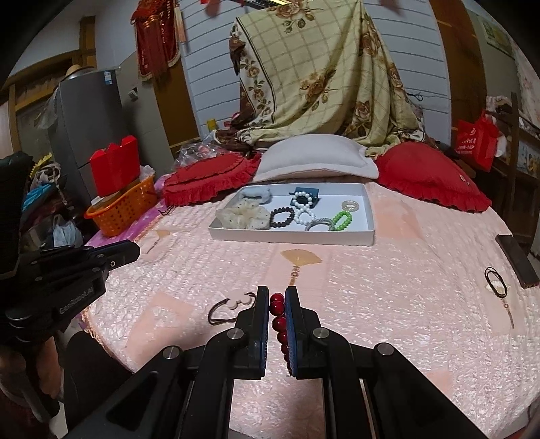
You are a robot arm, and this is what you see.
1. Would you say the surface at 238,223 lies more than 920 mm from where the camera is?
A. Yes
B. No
B
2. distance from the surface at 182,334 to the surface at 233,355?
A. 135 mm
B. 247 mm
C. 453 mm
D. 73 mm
B
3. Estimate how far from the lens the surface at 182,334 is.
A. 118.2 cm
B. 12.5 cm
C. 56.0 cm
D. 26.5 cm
D
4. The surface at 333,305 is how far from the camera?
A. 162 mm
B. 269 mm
B
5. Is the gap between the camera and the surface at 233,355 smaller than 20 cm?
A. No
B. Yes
B
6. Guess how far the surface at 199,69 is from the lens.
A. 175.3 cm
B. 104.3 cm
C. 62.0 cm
B
